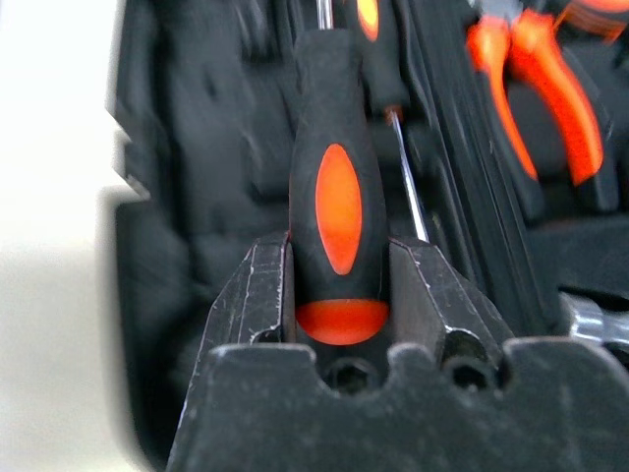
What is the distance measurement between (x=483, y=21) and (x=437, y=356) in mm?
183

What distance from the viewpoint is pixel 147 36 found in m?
0.17

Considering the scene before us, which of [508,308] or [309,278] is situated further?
[508,308]

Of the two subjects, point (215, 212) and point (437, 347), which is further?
point (215, 212)

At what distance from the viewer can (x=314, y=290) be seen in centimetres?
8.8

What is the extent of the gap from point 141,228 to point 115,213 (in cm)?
1.1

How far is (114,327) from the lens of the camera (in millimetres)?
132

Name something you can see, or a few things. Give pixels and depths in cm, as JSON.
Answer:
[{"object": "black-and-orange screwdriver", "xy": [336, 187], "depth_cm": 9.2}]

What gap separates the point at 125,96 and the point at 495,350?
162 mm

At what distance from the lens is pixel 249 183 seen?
0.16 metres

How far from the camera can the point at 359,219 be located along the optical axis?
90 mm

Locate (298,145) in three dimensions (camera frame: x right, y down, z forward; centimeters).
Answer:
(-0.3, -2.3, 10.4)

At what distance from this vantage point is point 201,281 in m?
0.14

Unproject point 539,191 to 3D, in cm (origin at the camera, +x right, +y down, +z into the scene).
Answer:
(9.5, -1.7, 16.1)

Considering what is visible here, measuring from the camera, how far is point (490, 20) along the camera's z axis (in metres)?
0.18

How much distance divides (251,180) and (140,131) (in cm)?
4.8

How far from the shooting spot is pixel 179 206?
15.3cm
